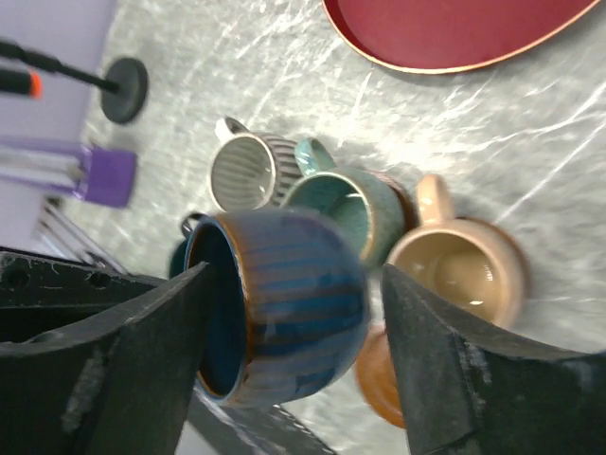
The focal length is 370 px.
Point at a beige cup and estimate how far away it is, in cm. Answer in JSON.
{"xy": [461, 260], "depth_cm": 34.0}
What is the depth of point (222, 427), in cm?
48.9
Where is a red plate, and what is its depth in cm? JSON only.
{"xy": [434, 37], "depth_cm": 36.1}
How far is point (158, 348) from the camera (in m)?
0.098
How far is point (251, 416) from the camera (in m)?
0.467
